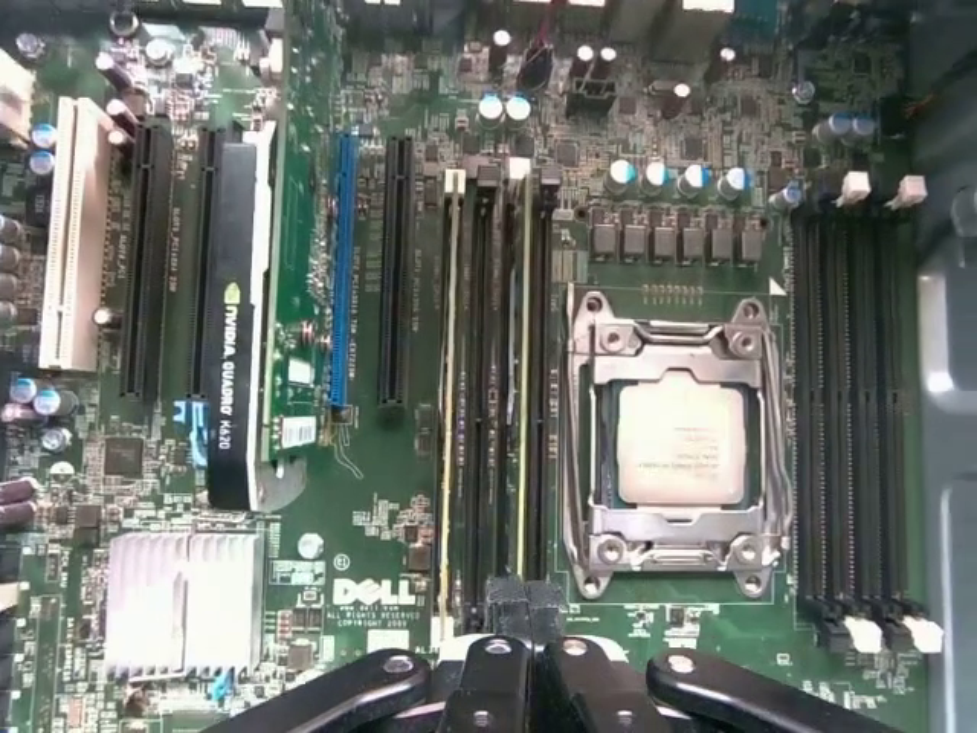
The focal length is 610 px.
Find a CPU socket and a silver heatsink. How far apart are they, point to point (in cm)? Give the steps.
CPU socket: at (680, 442), depth ≈ 20.0 cm
Silver heatsink: at (182, 597), depth ≈ 18.3 cm
Difference in the image plane ≈ 16.3 cm
Depth difference = 20.0 - 18.3 = 1.7 cm
Distance = sqrt(difference in the image plane^2 + depth difference^2) = sqrt(16.3^2 + 1.7^2) = 16.4 cm
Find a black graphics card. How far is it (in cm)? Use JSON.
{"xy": [235, 306], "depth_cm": 13.2}
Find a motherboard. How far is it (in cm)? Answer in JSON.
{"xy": [382, 518], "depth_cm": 19.9}
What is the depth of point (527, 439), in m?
0.201
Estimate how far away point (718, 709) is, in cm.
9.6
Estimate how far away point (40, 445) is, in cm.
19.3
